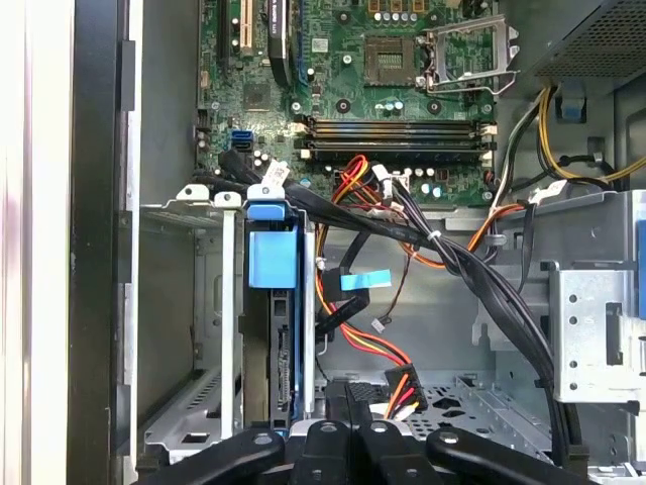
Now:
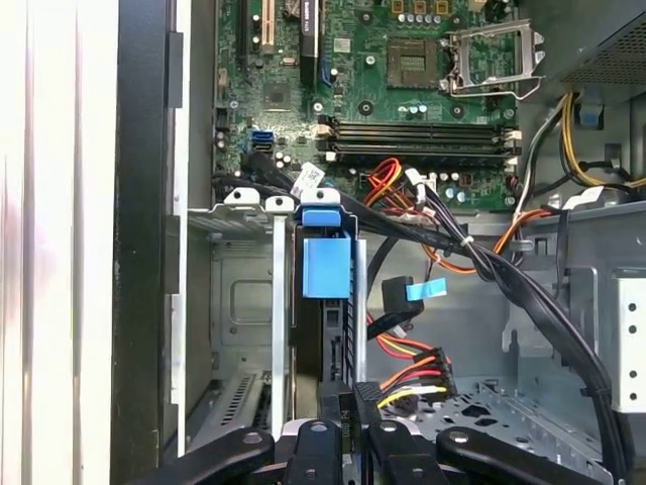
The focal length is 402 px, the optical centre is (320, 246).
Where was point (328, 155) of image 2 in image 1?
[303, 152]
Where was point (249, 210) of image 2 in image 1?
[208, 206]
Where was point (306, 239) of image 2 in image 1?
[252, 233]
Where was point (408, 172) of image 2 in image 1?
[375, 168]
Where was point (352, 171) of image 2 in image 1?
[328, 168]
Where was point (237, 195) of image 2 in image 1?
[188, 191]
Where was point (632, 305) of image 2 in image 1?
[573, 296]
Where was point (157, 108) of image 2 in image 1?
[110, 111]
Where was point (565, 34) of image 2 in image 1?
[536, 29]
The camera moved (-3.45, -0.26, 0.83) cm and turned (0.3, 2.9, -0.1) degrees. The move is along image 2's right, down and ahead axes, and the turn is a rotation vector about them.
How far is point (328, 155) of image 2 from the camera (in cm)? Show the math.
Same point in image 1: (303, 152)
Lens distortion: small
Corrected for the turn = (303, 152) rotated by (-0.3, -2.9, 0.1) degrees = (283, 154)
Shift in x = 283 - 328 = -45 px
Pixels from centre = 283 - 320 = -37 px
Depth = (focal length · move right - pixels from centre · move ahead) / shift = (402 · (-3.45) - (-37) · 0.83) / (-45) = (-1386.9 - (-30.71)) / (-45) = -1356.19 / (-45) = 30.1 cm
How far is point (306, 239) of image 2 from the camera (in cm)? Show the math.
Same point in image 1: (252, 233)
Lens distortion: small
Corrected for the turn = (252, 233) rotated by (-0.3, -2.9, 0.1) degrees = (231, 235)
Shift in x = 231 - 306 = -75 px
Pixels from centre = 231 - 320 = -89 px
Depth = (focal length · move right - pixels from centre · move ahead) / shift = (402 · (-3.45) - (-89) · 0.83) / (-75) = (-1386.9 - (-73.87)) / (-75) = -1313.03 / (-75) = 17.5 cm
